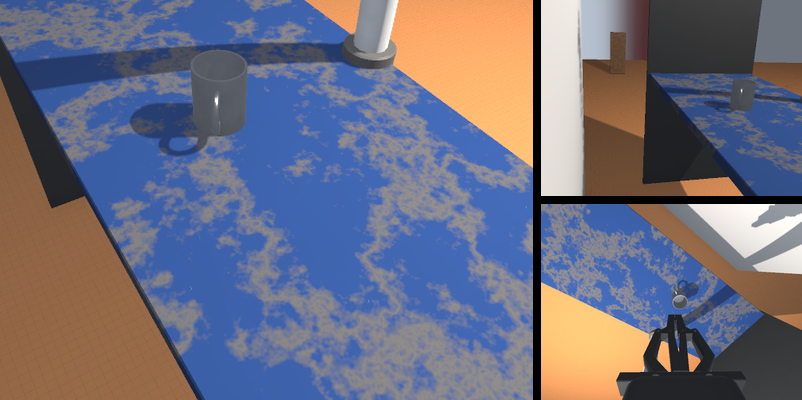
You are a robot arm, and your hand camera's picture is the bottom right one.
### is the mug at (679, 299) more distant from the lens than the spot at (625, 358)
no

### Using depth, how far is the mug at (679, 299) from the spot at (781, 378)?
Best guess: 58.8 cm.

### Quick one: depth of the spot at (752, 399)?
It's about 45.9 cm away.

### Which is closest to the camera between the spot at (649, 224) and the spot at (719, 364)?
The spot at (649, 224) is nearer.

### What's the camera depth reading for the spot at (781, 337)?
Depth: 48.4 cm.

### Quick one: depth of the spot at (781, 378)?
It's 41.8 cm away.

### How far into the scene is the spot at (635, 321), counting from the camera?
The depth is 58.8 cm.

